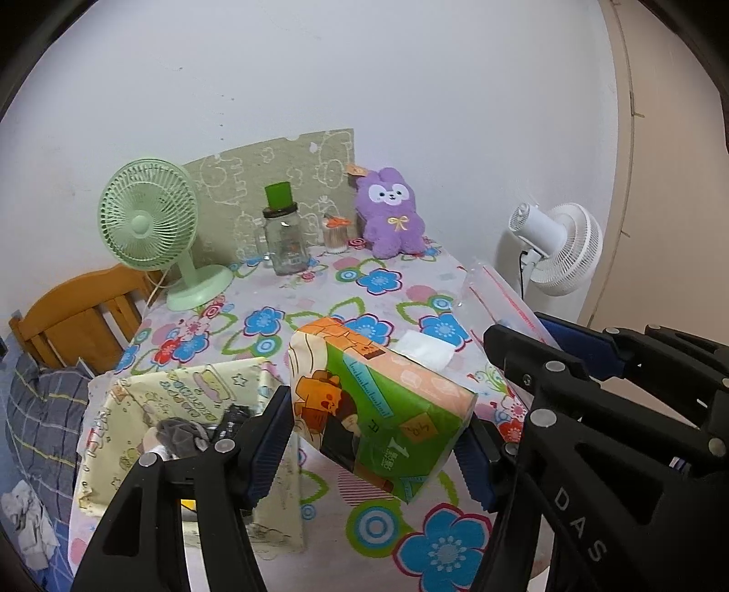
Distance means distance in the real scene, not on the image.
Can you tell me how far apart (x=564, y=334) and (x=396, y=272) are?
1.480ft

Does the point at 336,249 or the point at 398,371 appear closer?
the point at 398,371

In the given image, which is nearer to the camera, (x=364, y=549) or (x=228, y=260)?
(x=364, y=549)

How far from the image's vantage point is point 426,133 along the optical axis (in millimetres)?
581

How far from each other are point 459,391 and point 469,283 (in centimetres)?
6.8

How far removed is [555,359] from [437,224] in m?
0.72

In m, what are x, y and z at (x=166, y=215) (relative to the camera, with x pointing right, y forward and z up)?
(-0.340, 0.360, 0.174)

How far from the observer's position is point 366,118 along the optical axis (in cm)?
53.5

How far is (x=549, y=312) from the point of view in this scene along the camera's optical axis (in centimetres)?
108.8

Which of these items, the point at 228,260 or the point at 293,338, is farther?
the point at 228,260

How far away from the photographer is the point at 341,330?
0.11 meters

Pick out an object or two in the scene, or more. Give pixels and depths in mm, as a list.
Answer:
- tissue pack (378, 400): 92 mm
- cream fabric storage box (182, 410): 242 mm
- flowered table (292, 291): 515 mm
- white tissue (426, 350): 331 mm
- green desk fan (151, 232): 357 mm
- purple plush bunny (392, 218): 565 mm

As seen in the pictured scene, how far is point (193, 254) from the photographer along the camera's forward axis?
61.7cm

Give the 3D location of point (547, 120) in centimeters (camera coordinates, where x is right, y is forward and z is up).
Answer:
(57.3, 58.4, 63.1)

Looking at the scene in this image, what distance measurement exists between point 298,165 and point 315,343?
1.998 feet

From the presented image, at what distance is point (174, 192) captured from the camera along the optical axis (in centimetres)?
35.1

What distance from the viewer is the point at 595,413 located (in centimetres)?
5.3

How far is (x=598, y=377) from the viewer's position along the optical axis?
8.7cm
